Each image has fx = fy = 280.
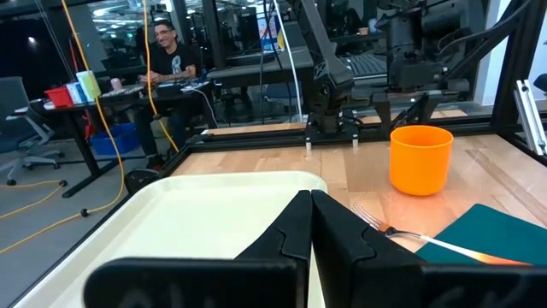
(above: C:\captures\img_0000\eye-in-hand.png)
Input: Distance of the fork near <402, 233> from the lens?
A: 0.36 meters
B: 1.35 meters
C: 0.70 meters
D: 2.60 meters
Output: A
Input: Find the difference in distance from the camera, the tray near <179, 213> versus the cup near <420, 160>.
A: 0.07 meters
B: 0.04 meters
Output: A
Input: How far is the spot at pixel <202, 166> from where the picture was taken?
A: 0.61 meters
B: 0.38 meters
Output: A
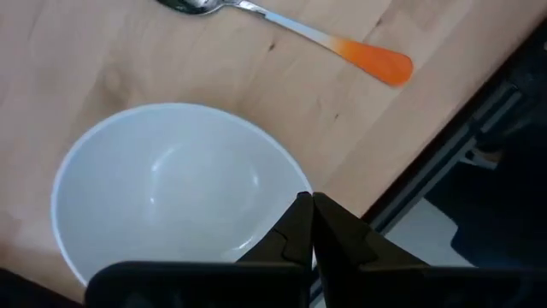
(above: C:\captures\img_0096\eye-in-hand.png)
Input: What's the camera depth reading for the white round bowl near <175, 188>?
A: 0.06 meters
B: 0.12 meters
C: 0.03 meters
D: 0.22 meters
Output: D
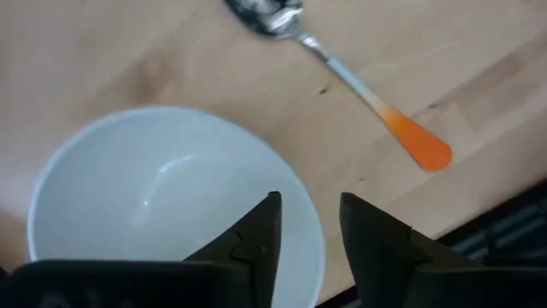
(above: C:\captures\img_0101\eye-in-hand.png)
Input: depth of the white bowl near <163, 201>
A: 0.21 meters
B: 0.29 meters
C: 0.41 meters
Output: A
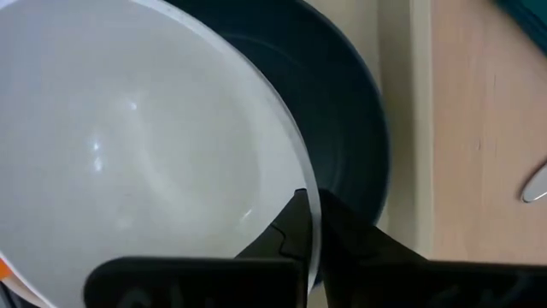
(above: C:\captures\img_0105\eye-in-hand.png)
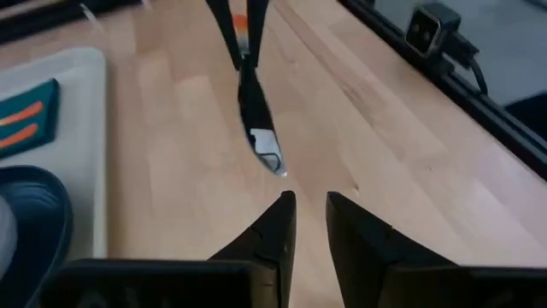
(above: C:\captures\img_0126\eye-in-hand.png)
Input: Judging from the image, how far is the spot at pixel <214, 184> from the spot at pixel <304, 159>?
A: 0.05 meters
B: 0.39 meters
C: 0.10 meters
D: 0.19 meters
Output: C
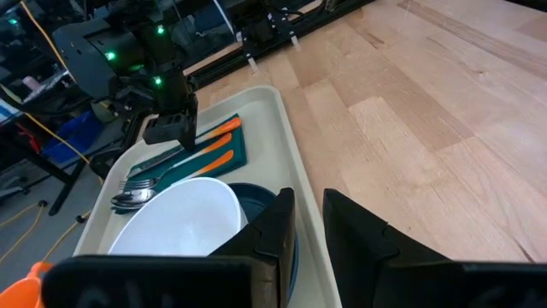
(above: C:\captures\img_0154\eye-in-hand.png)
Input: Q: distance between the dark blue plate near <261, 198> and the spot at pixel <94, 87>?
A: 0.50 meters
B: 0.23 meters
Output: B
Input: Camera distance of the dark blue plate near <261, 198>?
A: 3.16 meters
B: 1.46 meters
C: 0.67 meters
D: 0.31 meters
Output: D
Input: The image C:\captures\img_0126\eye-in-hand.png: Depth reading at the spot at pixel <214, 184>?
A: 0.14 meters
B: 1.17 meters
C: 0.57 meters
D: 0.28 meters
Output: D
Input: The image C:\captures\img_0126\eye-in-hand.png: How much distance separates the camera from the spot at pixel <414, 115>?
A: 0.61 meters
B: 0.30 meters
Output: B
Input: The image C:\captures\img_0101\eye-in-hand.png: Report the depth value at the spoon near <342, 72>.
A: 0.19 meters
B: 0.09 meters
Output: A
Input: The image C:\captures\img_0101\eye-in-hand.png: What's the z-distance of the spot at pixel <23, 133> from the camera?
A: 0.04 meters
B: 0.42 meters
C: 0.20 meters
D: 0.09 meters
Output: C
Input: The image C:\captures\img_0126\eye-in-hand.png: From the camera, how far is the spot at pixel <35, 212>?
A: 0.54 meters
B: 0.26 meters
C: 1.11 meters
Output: B
